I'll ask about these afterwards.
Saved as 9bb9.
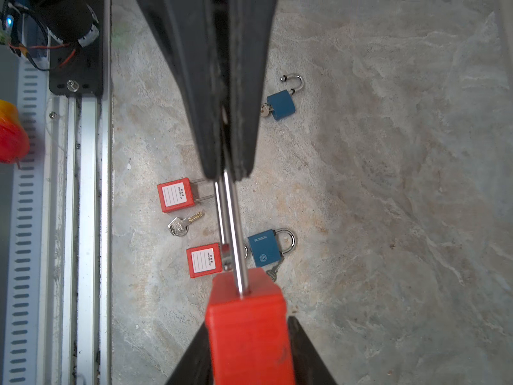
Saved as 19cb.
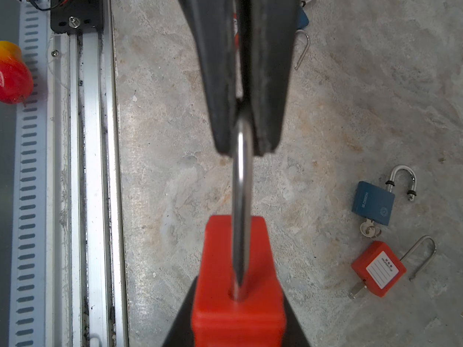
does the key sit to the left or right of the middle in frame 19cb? Right.
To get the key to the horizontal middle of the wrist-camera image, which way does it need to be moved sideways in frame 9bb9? Right.
